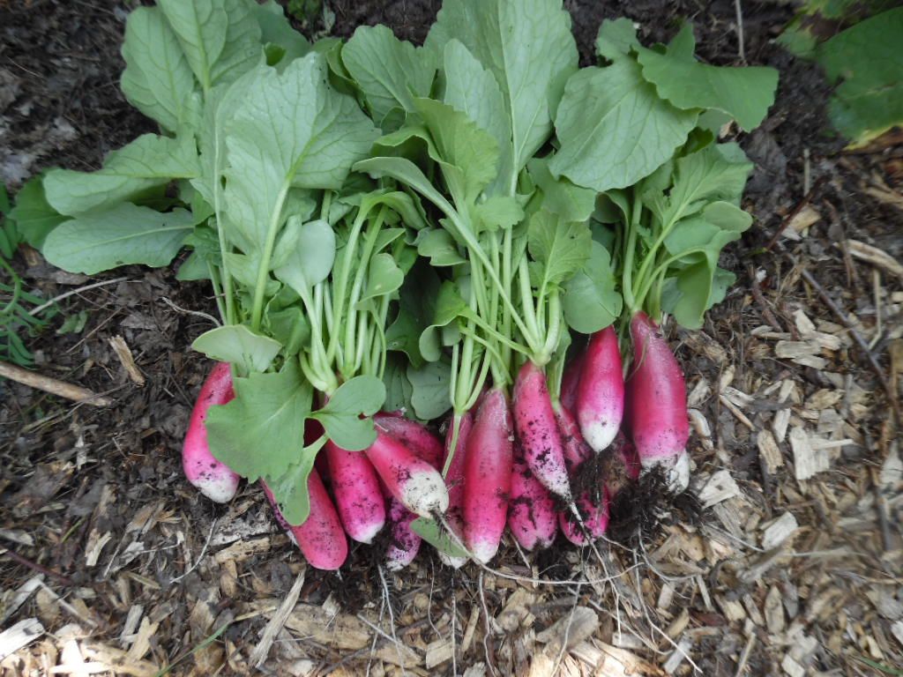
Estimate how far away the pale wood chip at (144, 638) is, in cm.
28.6
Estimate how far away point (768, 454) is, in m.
0.311
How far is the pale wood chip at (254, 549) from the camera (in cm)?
30.0
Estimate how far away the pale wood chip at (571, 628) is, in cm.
29.0
